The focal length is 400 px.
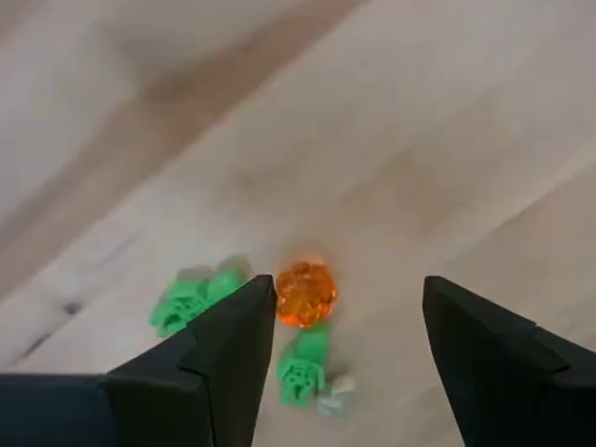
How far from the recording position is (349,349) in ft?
0.511

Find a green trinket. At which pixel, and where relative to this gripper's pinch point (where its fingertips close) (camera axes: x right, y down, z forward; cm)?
[186, 302], offset (-5.5, 0.8, 3.6)

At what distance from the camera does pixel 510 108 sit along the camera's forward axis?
0.411 feet

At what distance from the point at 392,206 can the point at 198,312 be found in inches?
3.07

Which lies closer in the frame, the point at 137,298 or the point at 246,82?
the point at 246,82

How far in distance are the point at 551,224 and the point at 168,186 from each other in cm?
13.4

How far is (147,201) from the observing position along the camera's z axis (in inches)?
5.40

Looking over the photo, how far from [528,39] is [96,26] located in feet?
0.424

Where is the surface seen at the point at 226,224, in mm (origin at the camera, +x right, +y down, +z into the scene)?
(-24, 0, 140)

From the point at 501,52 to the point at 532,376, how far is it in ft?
0.330

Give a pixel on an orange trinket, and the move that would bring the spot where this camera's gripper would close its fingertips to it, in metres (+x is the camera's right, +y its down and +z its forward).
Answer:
[306, 294], offset (-0.013, 0.005, 0.032)

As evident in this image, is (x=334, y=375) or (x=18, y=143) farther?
(x=334, y=375)

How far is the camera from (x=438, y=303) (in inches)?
3.64

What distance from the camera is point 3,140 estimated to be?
13.1cm

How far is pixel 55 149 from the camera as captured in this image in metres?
0.132

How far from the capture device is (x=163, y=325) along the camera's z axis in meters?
0.148

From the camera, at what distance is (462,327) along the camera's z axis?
81mm

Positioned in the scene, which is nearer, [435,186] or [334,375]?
[435,186]

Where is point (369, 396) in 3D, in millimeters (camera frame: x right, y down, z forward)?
(30, 71, 163)
